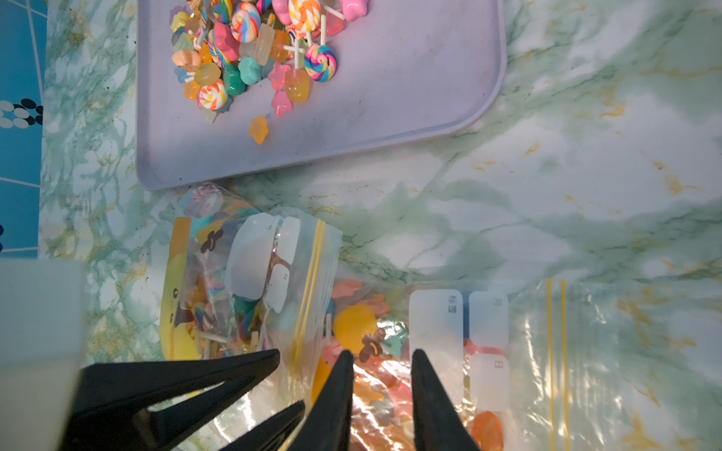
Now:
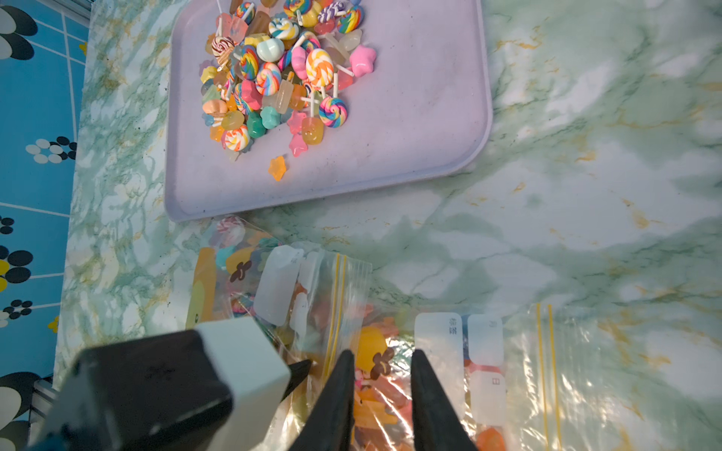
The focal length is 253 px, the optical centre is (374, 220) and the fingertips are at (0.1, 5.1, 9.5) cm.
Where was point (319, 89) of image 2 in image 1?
[305, 36]
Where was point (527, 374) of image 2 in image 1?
[533, 356]
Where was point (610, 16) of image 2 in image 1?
out of view
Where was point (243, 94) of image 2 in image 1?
[216, 41]
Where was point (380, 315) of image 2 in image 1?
[370, 292]
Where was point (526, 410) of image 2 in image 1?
[530, 394]
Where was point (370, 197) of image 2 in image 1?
[362, 162]
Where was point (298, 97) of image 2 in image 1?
[280, 46]
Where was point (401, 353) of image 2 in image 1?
[393, 334]
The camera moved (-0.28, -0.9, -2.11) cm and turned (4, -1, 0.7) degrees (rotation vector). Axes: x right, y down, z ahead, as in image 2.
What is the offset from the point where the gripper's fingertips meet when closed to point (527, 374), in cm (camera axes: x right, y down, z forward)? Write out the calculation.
Match in image 1: (533, 356)
Lens distortion: small
With the camera's turn undone = (533, 356) rotated by (-4, 1, -0.7) degrees = (548, 379)
Shift in x = 548 - 527 = 21 px
Pixels from centre = 548 - 374 = 174 px
Depth = (focal length * move right - pixels from centre * move ahead) / shift = (253 * (-0.28) - 174 * (-2.11)) / 21 = (-70.84 - (-367.14)) / 21 = 296.3 / 21 = 14.1 cm
Right of the camera ~ 8.5 cm
Down from the camera ~ 8.0 cm
Offset = (right, down, depth) - fingertips = (8.5, 8.0, 14.1) - (0.1, 5.1, 9.5) = (8.4, 2.9, 4.6) cm
If I closed now, would that point be between the fingertips? no
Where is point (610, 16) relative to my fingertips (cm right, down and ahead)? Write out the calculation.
Match in image 1: out of view, so can't triangulate
Depth by eye ~ 15.4 cm
Right of the camera ~ 14.5 cm
Down from the camera ~ -11.7 cm
Offset = (right, down, depth) - fingertips = (14.5, -11.7, 15.4) - (0.1, 5.1, 9.5) = (14.4, -16.8, 5.9) cm
If I closed now, would that point be between the fingertips? no
